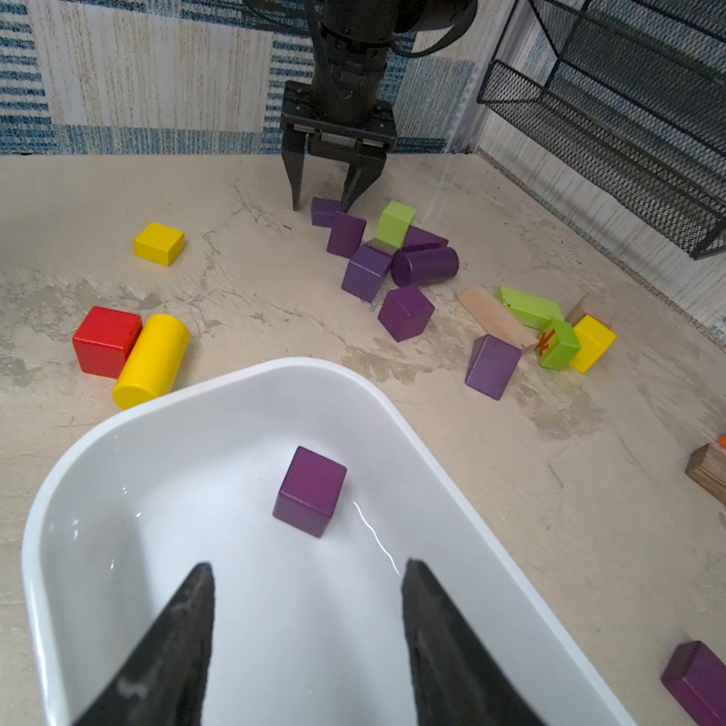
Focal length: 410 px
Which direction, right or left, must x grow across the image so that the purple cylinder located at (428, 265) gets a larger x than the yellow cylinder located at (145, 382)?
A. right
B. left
A
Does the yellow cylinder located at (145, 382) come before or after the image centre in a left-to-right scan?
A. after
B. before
B
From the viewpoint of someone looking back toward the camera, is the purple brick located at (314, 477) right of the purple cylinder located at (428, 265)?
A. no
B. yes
B
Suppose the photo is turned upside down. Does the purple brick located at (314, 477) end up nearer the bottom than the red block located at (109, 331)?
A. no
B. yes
A
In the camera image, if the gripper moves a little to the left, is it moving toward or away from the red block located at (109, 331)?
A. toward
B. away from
A
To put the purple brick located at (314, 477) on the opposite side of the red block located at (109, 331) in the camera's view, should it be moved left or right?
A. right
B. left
B
